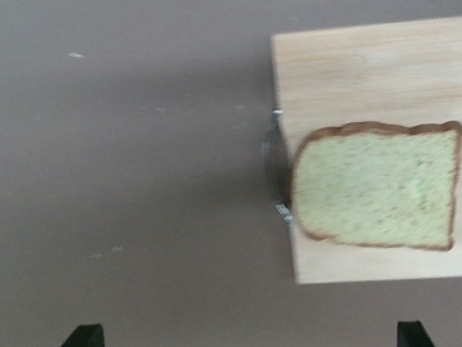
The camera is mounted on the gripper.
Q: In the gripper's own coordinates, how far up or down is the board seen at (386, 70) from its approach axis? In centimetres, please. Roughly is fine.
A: 10 centimetres up
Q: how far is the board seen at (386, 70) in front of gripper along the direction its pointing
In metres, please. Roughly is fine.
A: around 0.27 metres
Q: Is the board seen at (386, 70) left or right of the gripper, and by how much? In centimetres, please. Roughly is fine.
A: 10 centimetres to the right
